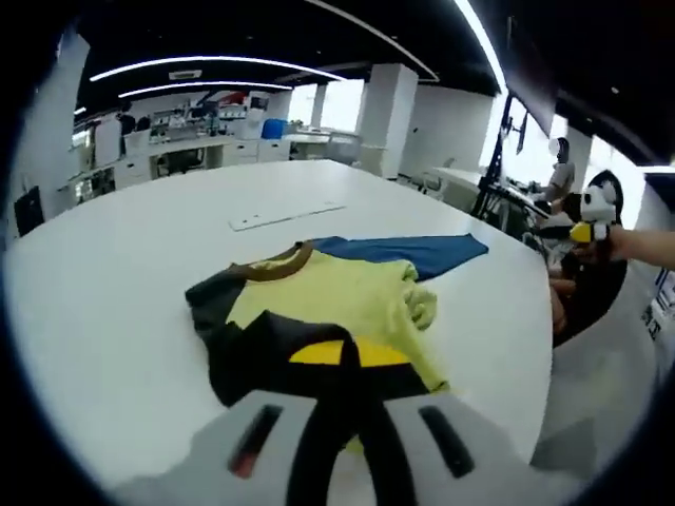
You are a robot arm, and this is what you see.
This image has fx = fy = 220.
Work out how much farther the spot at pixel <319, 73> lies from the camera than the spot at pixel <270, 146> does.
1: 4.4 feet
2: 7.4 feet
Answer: 2: 7.4 feet
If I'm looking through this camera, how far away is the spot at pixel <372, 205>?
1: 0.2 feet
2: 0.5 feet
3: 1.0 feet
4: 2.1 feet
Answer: 4: 2.1 feet
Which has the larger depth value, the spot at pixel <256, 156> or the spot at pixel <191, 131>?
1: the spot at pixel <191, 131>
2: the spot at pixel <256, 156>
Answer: 1: the spot at pixel <191, 131>
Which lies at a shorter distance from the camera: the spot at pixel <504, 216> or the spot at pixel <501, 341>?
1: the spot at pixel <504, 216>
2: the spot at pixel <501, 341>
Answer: 2: the spot at pixel <501, 341>
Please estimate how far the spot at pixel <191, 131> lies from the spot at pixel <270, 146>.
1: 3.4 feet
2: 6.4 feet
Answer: 2: 6.4 feet
